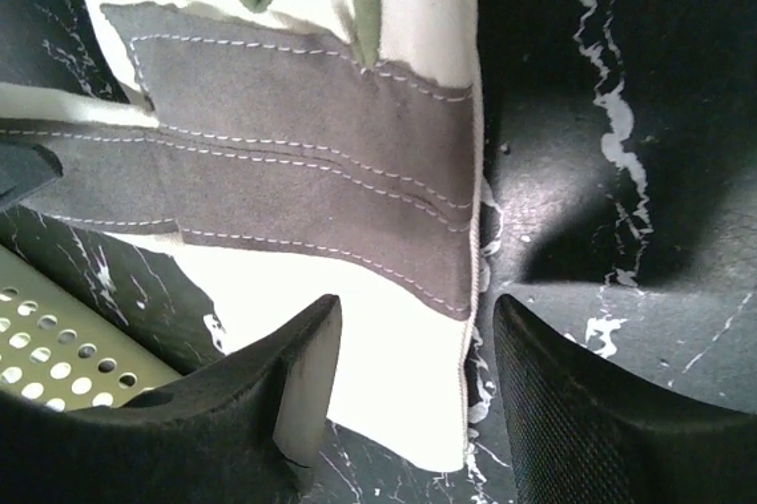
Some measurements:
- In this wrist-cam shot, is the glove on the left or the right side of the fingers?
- Left
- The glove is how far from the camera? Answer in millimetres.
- Roughly 149mm
